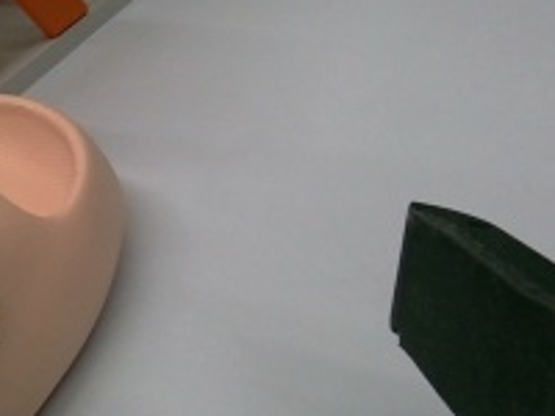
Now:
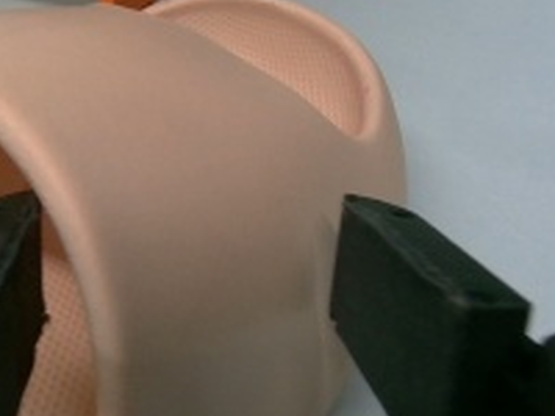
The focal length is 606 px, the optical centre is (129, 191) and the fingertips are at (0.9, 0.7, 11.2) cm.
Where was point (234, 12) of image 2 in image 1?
out of view
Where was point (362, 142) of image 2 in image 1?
[49, 219]
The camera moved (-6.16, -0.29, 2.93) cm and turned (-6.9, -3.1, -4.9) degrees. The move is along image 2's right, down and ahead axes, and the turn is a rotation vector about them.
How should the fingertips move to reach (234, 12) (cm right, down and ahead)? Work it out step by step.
Same point in image 1: out of view, so can't triangulate
Depth by eye ≈ 17.8 cm
Right of the camera = (x - centre x) × depth / focal length = (234 - 129) × 17.8 / 606 = 3.1 cm
Down from the camera = (y - centre y) × depth / focal length = (12 - 191) × 17.8 / 606 = -5.3 cm
Offset = (right, down, depth) - fingertips = (3.1, -5.3, 17.8) - (0.9, 0.7, 11.2) = (2.2, -6.0, 6.6) cm
Between the fingers? no
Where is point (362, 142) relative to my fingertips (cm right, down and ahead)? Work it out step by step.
Same point in image 1: (49, 219)
Lens distortion: small
Without the rotation = (49, 219) rotated by (6.9, 3.1, 4.9) degrees = (83, 141)
Parallax in x = 83 - 362 = -279 px
Pixels from centre = 83 - 129 = -46 px
Depth = (focal length × move right - pixels from centre × move ahead) / parallax = (606 × (-6.16) - (-46) × 2.93) / (-279) = (-3732.96 - (-134.78)) / (-279) = -3598.18 / (-279) = 12.9 cm
Right of the camera = (x - centre x) × depth / focal length = (362 - 129) × 12.9 / 606 = 5.0 cm
Down from the camera = (y - centre y) × depth / focal length = (142 - 191) × 12.9 / 606 = -1.0 cm
Offset = (right, down, depth) - fingertips = (5.0, -1.0, 12.9) - (0.9, 0.7, 11.2) = (4.1, -1.7, 1.7) cm
Between the fingers? no
